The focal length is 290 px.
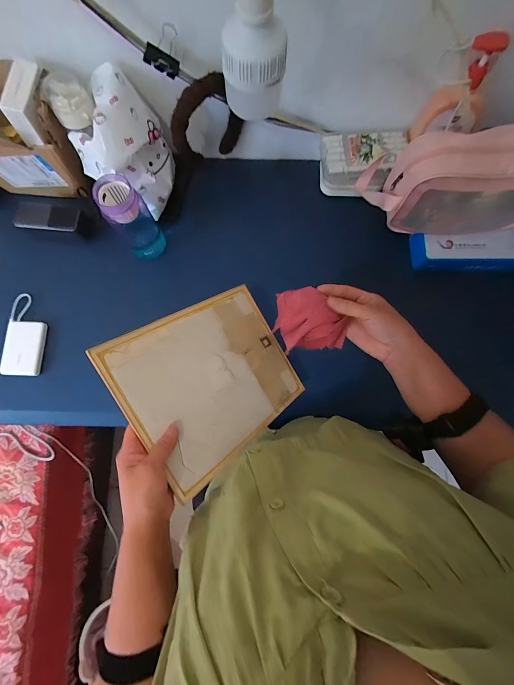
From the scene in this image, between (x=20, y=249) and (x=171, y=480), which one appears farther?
(x=20, y=249)

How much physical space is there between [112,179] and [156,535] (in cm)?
53.2

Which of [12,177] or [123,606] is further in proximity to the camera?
[12,177]

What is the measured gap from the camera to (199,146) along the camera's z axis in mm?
652

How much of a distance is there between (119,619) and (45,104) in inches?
28.68

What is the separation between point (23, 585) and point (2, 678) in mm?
217

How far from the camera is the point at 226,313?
44.4 centimetres

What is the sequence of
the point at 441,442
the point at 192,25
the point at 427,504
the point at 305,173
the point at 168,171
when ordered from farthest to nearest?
the point at 305,173, the point at 168,171, the point at 192,25, the point at 441,442, the point at 427,504

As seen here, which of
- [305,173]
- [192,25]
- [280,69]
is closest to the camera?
[280,69]

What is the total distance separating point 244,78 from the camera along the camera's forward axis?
301 mm

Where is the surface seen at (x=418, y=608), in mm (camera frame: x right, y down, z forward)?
(93, 153, 166)

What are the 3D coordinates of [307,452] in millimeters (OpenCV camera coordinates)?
(60, 131, 341)

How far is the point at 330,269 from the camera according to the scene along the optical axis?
77.1 cm

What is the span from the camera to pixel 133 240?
23.60 inches

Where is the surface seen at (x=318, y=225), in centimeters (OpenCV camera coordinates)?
(15.4, -29.6, 72.6)

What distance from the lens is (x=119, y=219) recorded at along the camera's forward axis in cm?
50.1

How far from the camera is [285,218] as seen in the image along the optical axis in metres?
0.766

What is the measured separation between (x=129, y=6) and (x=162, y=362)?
0.561 metres

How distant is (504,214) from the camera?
0.567 meters

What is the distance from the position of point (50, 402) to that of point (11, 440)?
0.419m

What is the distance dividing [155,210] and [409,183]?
19.37 inches

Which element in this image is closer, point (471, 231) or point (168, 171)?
point (168, 171)

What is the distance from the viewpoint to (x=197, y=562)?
9.81 inches
